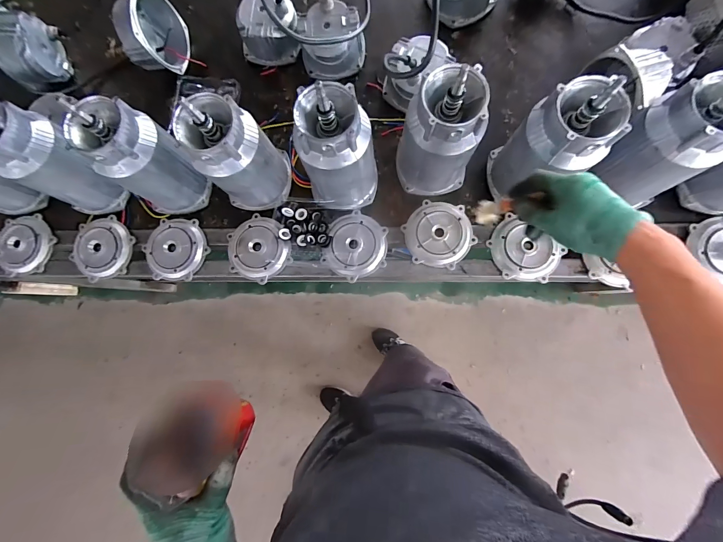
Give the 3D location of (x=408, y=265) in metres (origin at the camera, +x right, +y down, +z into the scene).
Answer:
(0.092, -0.010, 0.613)

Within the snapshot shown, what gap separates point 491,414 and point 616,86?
4.231ft

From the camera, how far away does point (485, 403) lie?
1318 mm

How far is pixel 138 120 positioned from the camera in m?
0.495

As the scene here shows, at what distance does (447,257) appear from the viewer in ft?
1.951

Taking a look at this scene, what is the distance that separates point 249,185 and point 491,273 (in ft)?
1.538

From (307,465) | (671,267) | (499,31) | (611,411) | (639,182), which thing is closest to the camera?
(671,267)

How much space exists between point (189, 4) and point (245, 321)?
1072mm

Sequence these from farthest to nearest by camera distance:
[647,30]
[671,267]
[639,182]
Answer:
[647,30], [639,182], [671,267]

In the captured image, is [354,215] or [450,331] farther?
[450,331]

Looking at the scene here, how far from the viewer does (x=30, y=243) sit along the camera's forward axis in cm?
67.6

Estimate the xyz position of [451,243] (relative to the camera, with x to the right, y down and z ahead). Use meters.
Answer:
(0.170, -0.052, 0.593)

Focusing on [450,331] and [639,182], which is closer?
[639,182]

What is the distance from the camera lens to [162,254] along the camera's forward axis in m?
0.641

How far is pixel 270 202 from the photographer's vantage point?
2.059 feet

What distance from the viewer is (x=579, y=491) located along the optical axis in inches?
50.80

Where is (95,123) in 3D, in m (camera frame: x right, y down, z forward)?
(-0.389, -0.216, 0.461)

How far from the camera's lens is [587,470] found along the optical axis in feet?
4.273

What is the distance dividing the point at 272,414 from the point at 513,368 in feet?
3.710

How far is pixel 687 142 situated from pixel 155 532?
0.774 m

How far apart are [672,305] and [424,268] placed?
0.356 m

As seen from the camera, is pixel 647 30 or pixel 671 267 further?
pixel 647 30

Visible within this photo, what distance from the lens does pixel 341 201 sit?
59.8 cm
